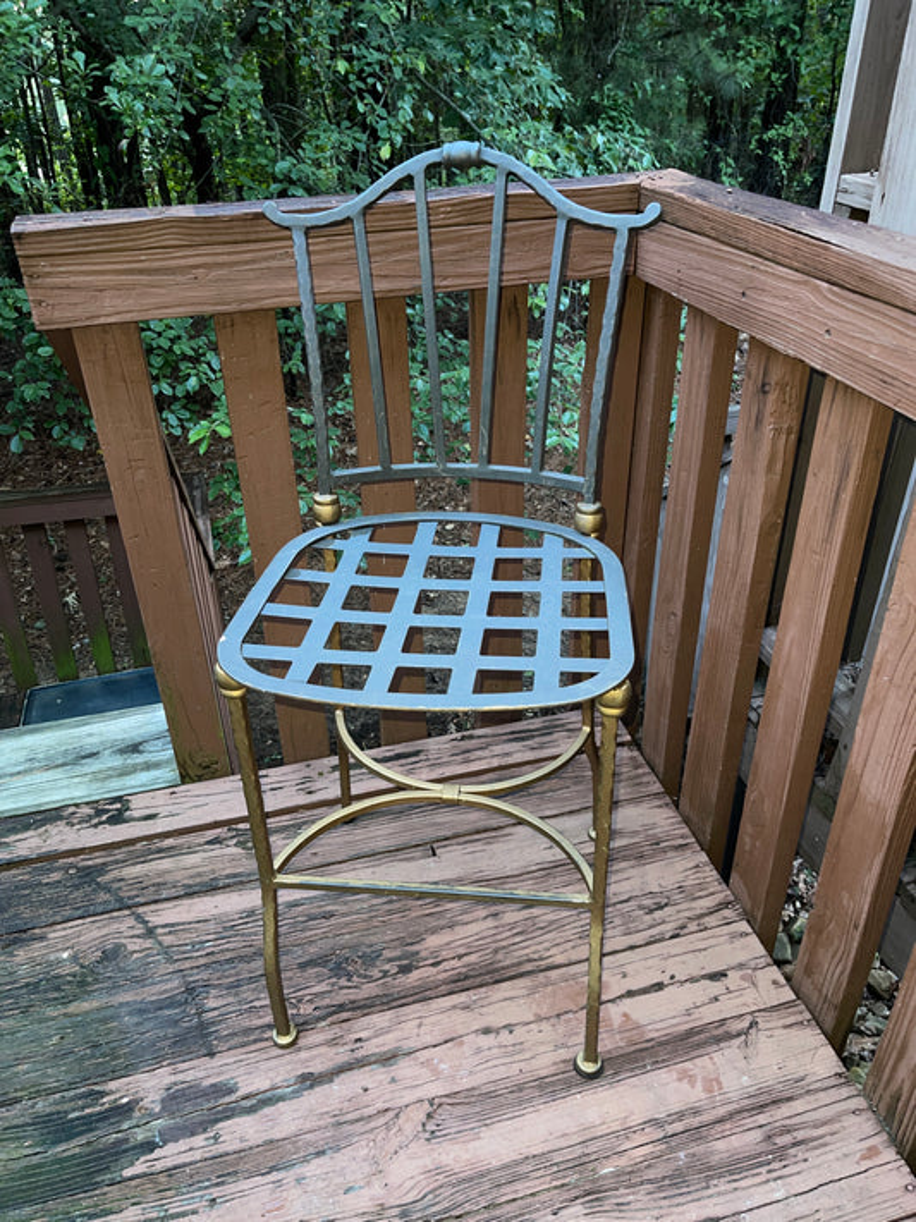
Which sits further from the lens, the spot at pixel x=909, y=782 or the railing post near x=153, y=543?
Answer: The railing post near x=153, y=543
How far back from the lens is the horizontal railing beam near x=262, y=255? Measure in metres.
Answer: 1.70m
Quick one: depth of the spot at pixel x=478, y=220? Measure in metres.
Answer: 1.74m
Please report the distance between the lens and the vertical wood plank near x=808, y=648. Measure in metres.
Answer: 1.58m
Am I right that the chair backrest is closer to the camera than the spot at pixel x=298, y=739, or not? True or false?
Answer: True
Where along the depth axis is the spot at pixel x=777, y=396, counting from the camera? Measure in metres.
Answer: 1.59m
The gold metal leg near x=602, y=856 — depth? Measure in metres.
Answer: 1.53m
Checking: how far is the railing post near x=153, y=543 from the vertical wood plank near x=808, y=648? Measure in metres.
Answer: 0.94m
